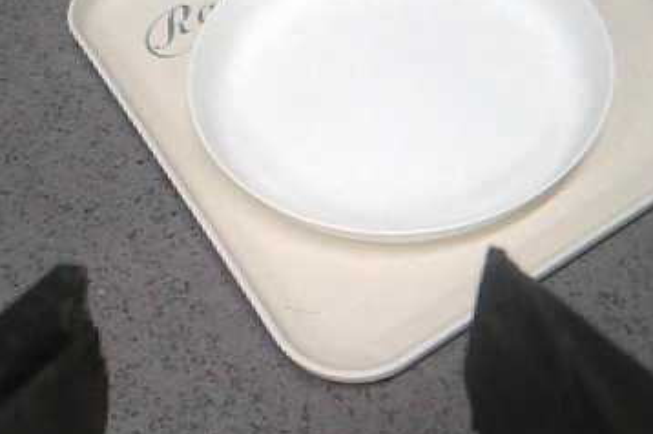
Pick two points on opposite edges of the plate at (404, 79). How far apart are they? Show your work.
Physical span ≈ 18.2 cm
Edges: (190, 82), (611, 82)
Span in pixels = 611 - 190 = 421 px
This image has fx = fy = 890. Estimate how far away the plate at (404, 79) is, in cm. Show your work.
Depth = focal length * physical span / span in pixels = 890 * 18.2 / 421 = 38.5 cm
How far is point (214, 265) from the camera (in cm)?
36.1
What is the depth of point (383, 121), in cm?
39.3
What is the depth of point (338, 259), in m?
0.353
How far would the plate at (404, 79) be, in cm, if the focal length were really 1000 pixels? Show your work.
Depth = focal length * physical span / span in pixels = 1000 * 18.2 / 421 = 43.2 cm
